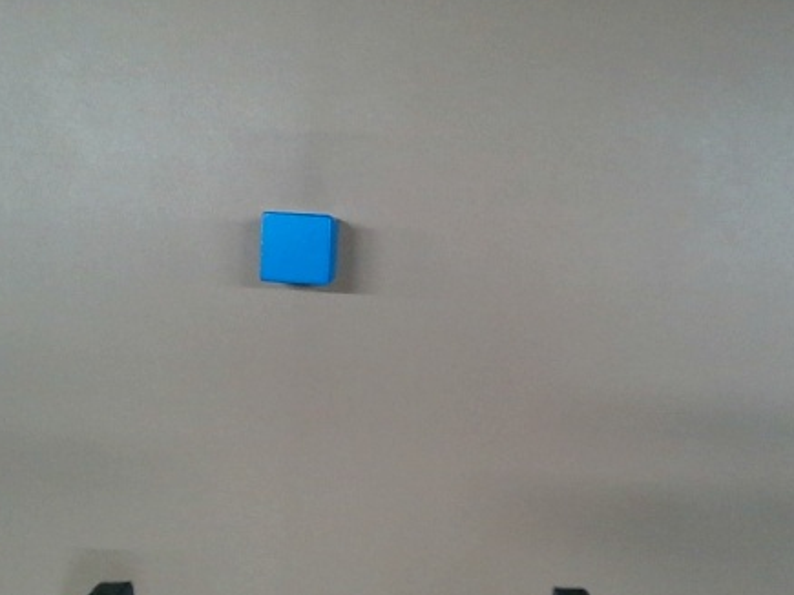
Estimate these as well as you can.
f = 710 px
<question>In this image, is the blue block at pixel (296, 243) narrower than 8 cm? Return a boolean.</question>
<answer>true</answer>
